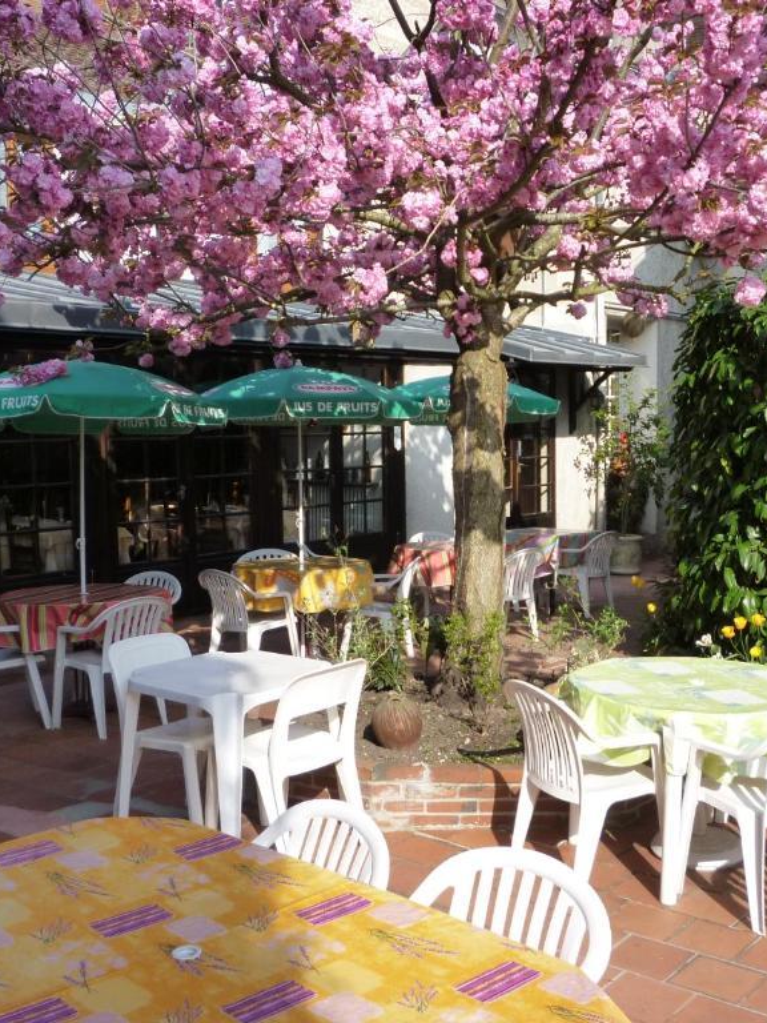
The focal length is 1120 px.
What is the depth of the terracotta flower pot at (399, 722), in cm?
523.0
